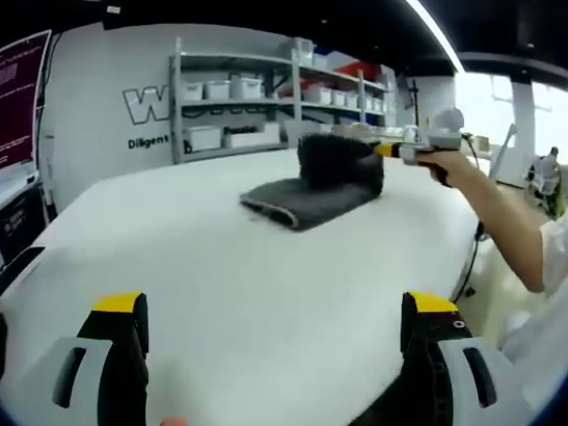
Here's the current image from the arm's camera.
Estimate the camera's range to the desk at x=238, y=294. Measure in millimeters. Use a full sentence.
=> In camera coordinates, the desk at x=238, y=294 has a depth of 187mm.
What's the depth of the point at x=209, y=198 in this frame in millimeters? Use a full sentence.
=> The distance from the camera to the point at x=209, y=198 is 459mm.
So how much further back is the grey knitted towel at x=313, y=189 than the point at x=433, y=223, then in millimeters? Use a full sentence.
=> Compared with the point at x=433, y=223, the grey knitted towel at x=313, y=189 is farther from the lens by 105mm.
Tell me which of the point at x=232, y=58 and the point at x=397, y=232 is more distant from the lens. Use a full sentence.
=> Between the point at x=232, y=58 and the point at x=397, y=232, the more distant from the lens is the point at x=232, y=58.
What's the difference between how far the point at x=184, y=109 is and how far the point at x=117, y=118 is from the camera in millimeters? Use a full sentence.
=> Compared with the point at x=117, y=118, the point at x=184, y=109 is farther from the lens by 486mm.
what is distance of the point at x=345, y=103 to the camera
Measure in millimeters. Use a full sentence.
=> In camera coordinates, the point at x=345, y=103 has a depth of 3271mm.
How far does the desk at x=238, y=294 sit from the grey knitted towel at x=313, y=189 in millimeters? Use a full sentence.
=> The estimated distance from the desk at x=238, y=294 to the grey knitted towel at x=313, y=189 is 258mm.
